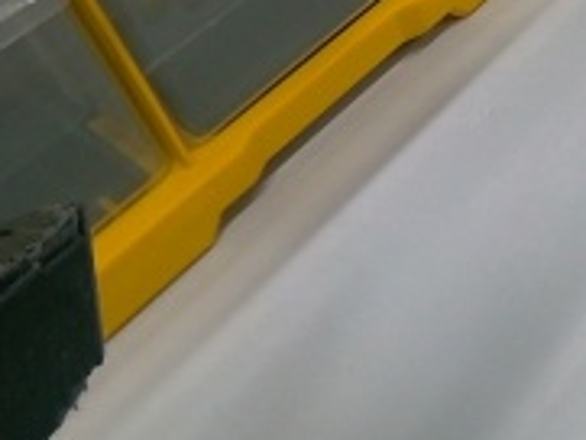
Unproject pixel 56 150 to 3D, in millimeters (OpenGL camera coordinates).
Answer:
(-67, 20, -211)

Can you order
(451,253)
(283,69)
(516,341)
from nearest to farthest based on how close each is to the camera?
(516,341) < (451,253) < (283,69)

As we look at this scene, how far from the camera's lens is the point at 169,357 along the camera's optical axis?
22.0 cm

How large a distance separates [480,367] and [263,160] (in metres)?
0.107

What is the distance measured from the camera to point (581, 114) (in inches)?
8.85

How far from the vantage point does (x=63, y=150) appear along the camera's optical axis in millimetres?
212

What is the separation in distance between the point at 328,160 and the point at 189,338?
0.080 m

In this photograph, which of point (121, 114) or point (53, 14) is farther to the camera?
point (121, 114)

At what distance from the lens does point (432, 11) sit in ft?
0.883

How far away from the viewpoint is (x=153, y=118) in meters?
0.222

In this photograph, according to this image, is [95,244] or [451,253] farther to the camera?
[95,244]

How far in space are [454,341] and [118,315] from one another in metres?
0.107

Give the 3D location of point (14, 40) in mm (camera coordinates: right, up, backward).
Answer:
(-68, 45, -180)

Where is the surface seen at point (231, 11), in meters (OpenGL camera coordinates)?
(-0.019, 0.068, -0.228)

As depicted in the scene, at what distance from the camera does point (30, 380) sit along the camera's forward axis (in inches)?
3.12

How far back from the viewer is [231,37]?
0.760 ft

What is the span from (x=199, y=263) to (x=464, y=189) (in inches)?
3.62

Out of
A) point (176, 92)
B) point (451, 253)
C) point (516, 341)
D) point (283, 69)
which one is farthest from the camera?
point (283, 69)

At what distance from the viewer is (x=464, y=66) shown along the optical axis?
0.264 meters

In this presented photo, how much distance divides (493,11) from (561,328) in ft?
0.515

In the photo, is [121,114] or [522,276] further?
[121,114]

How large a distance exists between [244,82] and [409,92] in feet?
0.213

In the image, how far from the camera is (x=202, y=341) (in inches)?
8.64
